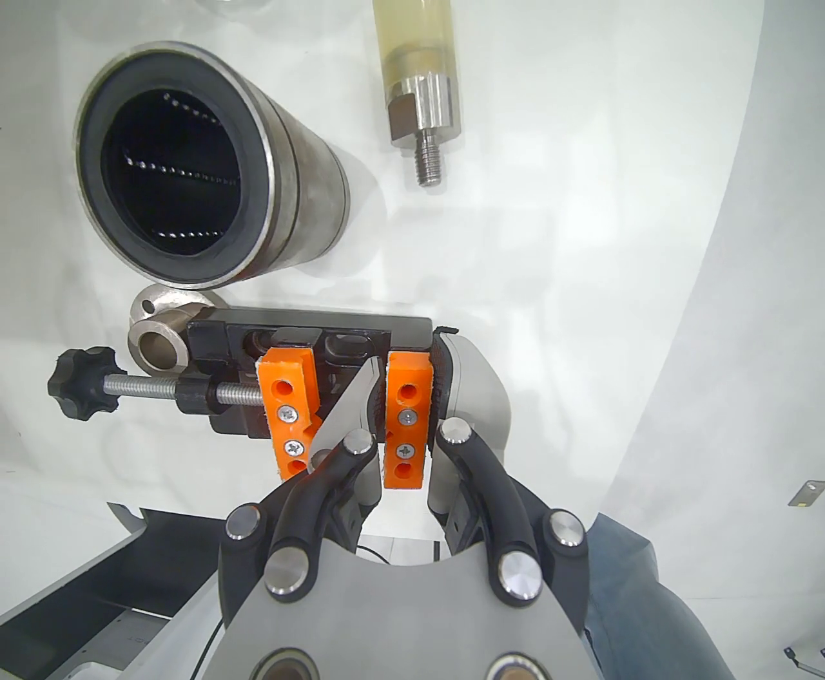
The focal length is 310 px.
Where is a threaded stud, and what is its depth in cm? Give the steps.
Pixel: (418, 84)
Edge pixels: (384, 95), (457, 87)
Size in the image = √((457 − 384)² + (95 − 87)²) = 73 px
True size ≈ 2.4 cm
Depth = focal length × true size / size in the image = 310 × 2.4 / 73 = 10.2 cm
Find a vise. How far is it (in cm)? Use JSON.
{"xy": [310, 360], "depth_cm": 11.2}
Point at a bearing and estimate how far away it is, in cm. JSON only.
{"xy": [207, 174], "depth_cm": 9.9}
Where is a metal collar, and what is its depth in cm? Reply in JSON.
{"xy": [157, 322], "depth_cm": 13.4}
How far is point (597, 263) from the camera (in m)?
0.133
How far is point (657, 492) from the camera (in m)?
0.861
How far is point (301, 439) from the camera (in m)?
0.116
